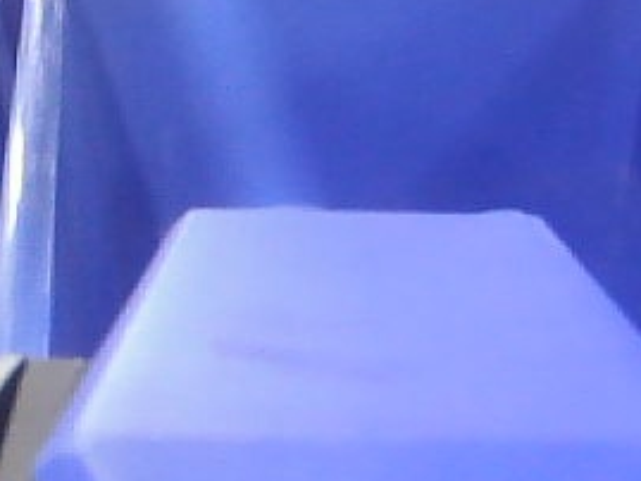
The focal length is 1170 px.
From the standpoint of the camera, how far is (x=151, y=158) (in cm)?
66.1

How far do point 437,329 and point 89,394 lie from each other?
27 millimetres

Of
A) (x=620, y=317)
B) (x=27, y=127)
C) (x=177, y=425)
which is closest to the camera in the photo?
(x=177, y=425)

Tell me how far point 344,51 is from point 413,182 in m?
0.094

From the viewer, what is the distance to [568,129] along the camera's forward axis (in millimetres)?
694

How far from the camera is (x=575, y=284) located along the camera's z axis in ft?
0.339

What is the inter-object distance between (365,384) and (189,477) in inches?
0.64

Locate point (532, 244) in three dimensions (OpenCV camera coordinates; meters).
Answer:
(0.020, 0.000, 0.112)

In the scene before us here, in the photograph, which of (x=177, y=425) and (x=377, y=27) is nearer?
(x=177, y=425)

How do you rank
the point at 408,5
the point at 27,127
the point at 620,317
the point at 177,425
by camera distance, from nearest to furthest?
1. the point at 177,425
2. the point at 620,317
3. the point at 27,127
4. the point at 408,5

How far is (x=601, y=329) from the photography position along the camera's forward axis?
9.4 cm

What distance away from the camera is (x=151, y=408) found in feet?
0.259

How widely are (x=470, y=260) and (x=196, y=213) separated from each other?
0.096 feet

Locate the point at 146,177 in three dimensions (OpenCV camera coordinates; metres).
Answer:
(-0.098, -0.036, 0.666)

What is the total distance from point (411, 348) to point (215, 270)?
0.022 m

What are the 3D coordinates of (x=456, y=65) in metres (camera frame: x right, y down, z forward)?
(0.077, -0.099, 0.664)

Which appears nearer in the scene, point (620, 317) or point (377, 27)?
point (620, 317)

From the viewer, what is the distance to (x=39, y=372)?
11.4 cm

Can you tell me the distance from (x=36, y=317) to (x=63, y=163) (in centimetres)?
10.7

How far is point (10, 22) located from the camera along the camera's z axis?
1.798 ft

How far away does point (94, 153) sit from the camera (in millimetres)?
547

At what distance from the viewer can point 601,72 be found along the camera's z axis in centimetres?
67.8

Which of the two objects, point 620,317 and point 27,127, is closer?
point 620,317
